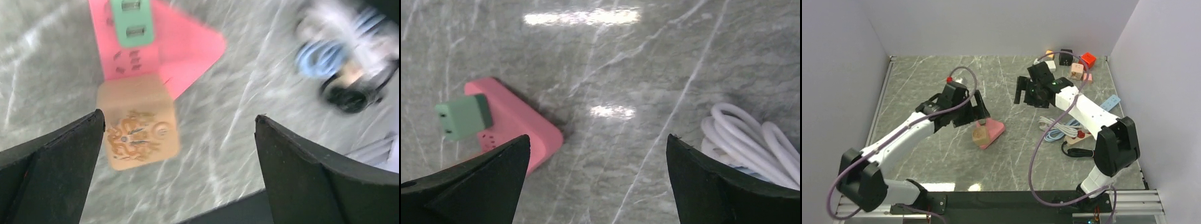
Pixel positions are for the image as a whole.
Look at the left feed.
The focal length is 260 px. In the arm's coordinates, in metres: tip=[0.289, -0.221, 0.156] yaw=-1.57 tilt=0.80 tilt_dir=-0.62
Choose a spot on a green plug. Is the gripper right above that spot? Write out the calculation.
Green plug: at (131, 16)
Where the gripper would land: (145, 97)
Gap right in the picture ≈ -0.007 m
Gap up in the picture ≈ 0.057 m
Picture right, in the arm's axes = (cos(yaw), sin(yaw)) = (cos(-1.57), sin(-1.57)) = (0.001, -1.000)
Picture up, in the arm's axes = (-sin(yaw), cos(yaw)) = (1.000, 0.001)
Move = gap right × picture right + gap up × picture up = -0.007 × (0.001, -1.000) + 0.057 × (1.000, 0.001) = (0.057, 0.007) m
Target = tip + move = (0.289, -0.221) + (0.057, 0.007) = (0.346, -0.214) m
Length of the move = √(0.057² + 0.007²) = 0.057 m
Lined up (within 0.02 m)? 0.057 ≥ 0.02, so no
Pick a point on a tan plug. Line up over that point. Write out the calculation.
Tan plug: at (140, 126)
Where the gripper would land: (145, 97)
Gap right in the picture ≈ -0.006 m
Gap up in the picture ≈ -0.022 m
Picture right, in the arm's axes = (cos(yaw), sin(yaw)) = (cos(-1.57), sin(-1.57)) = (0.001, -1.000)
Picture up, in the arm's axes = (-sin(yaw), cos(yaw)) = (1.000, 0.001)
Move = gap right × picture right + gap up × picture up = -0.006 × (0.001, -1.000) + (-0.022) × (1.000, 0.001) = (-0.022, 0.006) m
Target = tip + move = (0.289, -0.221) + (-0.022, 0.006) = (0.267, -0.215) m
Length of the move = √((-0.022)² + 0.006²) = 0.023 m
Already lined up (within 0.02 m)? 0.023 ≥ 0.02, so no
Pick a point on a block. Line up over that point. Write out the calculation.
Block: at (184, 49)
Where the gripper would land: (145, 97)
Gap right in the picture ≈ 0.055 m
Gap up in the picture ≈ 0.027 m
Picture right, in the arm's axes = (cos(yaw), sin(yaw)) = (cos(-1.57), sin(-1.57)) = (0.001, -1.000)
Picture up, in the arm's axes = (-sin(yaw), cos(yaw)) = (1.000, 0.001)
Move = gap right × picture right + gap up × picture up = 0.055 × (0.001, -1.000) + 0.027 × (1.000, 0.001) = (0.027, -0.055) m
Target = tip + move = (0.289, -0.221) + (0.027, -0.055) = (0.316, -0.276) m
Length of the move = √(0.027² + (-0.055)²) = 0.061 m
Already lined up (within 0.02 m)? 0.061 ≥ 0.02, so no
